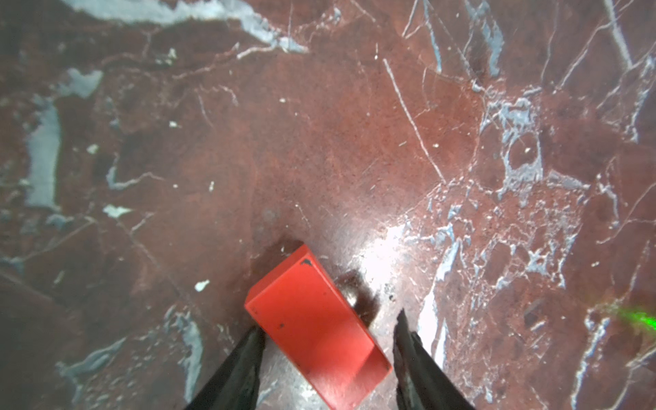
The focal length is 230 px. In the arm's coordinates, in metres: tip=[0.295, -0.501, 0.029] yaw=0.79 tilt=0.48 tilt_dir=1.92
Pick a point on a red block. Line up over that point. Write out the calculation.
Red block: at (312, 319)
Where the gripper would land: (327, 333)
Gap right in the image ≈ -0.008 m
Gap up in the image ≈ 0.009 m
Image right, in the arm's axes = (cos(yaw), sin(yaw)) = (cos(0.79), sin(0.79)) = (0.704, 0.710)
Image up, in the arm's axes = (-sin(yaw), cos(yaw)) = (-0.710, 0.704)
Move = gap right × image right + gap up × image up = -0.008 × (0.704, 0.710) + 0.009 × (-0.710, 0.704) = (-0.012, 0.001) m
New position = tip + move = (0.295, -0.501) + (-0.012, 0.001) = (0.283, -0.500) m
Length of the move = √((-0.012)² + 0.001²) = 0.012 m
Lined up before the move (within 0.02 m)? 0.012 < 0.02, so yes
